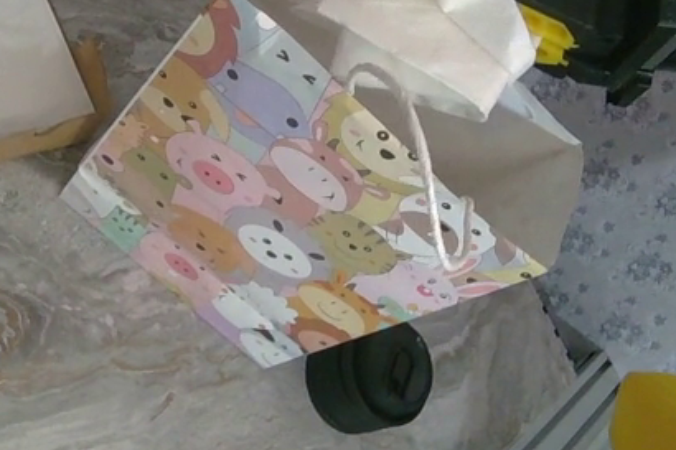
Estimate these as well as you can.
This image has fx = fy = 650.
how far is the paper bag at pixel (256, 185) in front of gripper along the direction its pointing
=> About 24.8 cm.
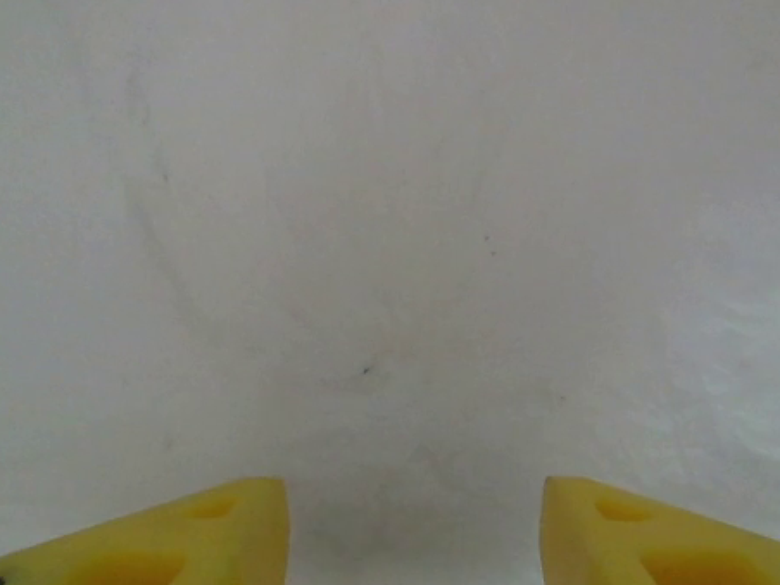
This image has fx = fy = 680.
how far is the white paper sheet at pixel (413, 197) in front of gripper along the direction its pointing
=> About 4.1 cm.
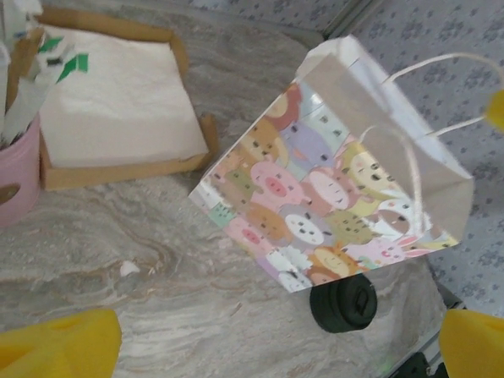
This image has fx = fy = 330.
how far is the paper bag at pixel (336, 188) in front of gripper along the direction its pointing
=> About 22.0 cm.
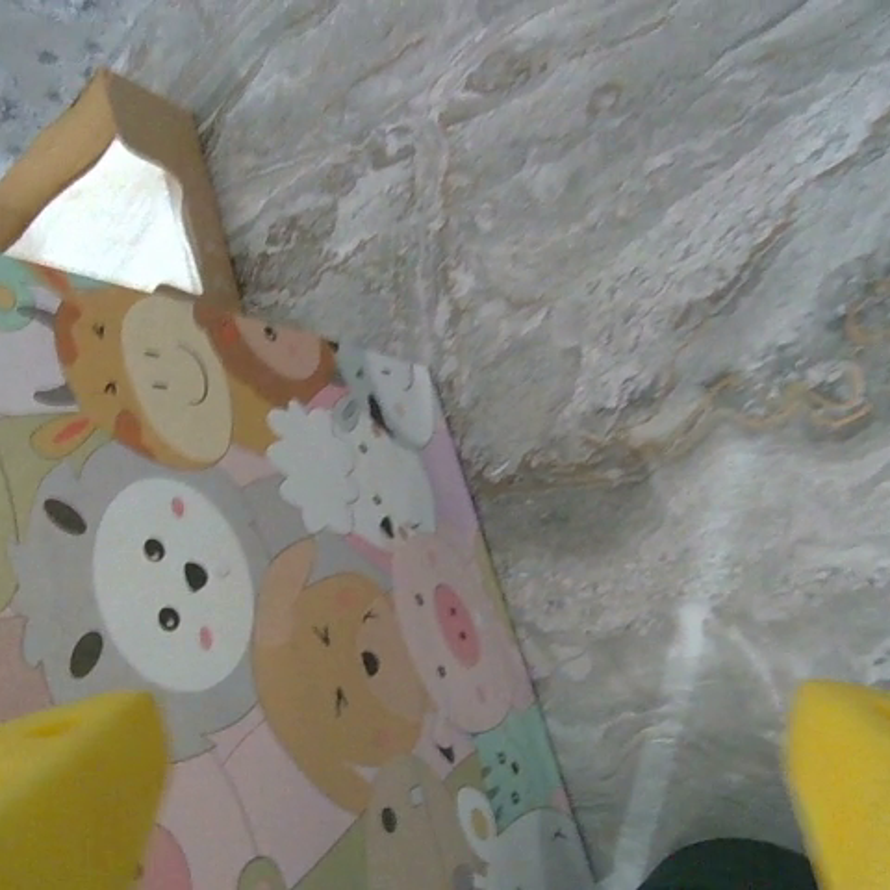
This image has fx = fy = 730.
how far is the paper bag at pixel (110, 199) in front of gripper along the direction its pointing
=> About 35.9 cm.
